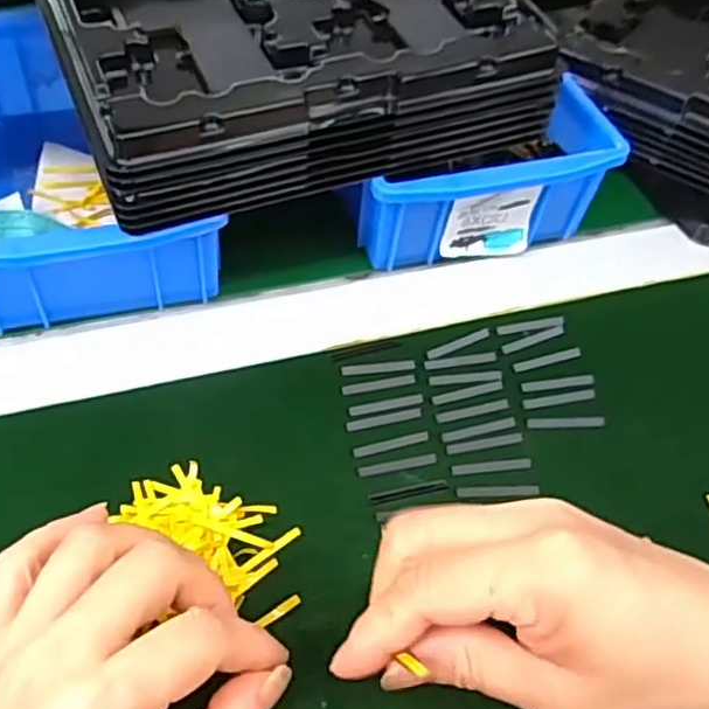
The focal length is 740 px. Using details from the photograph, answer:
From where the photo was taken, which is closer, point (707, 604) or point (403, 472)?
point (707, 604)

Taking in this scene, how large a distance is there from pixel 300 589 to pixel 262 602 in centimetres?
1.6

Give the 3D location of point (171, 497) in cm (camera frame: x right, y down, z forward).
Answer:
(-7.9, 6.1, 31.0)

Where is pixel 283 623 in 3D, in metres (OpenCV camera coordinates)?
(-0.028, 0.106, 0.286)

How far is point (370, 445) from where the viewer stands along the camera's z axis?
33.8cm

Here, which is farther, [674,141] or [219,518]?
[674,141]

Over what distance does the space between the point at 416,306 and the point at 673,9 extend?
320 millimetres

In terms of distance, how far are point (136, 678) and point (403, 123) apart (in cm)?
26.1

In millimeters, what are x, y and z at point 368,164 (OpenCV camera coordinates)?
(5, -90, 358)

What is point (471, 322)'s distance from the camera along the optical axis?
390 mm

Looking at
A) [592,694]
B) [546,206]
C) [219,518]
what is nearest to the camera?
[592,694]

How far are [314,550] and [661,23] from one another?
0.46 meters

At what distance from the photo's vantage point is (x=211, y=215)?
1.108 feet

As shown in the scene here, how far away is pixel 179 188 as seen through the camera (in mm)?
321

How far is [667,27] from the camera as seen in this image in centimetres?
54.9

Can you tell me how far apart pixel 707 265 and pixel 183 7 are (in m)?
0.31

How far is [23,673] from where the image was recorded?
201 millimetres

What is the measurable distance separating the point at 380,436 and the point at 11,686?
187mm

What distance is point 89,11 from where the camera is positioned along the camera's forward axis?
1.155ft

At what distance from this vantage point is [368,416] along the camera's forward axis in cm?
34.7

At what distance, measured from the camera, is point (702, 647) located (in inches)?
8.43

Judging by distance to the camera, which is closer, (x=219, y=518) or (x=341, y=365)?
(x=219, y=518)

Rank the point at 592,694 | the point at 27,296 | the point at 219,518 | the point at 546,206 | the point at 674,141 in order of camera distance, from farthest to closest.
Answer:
the point at 674,141, the point at 546,206, the point at 27,296, the point at 219,518, the point at 592,694
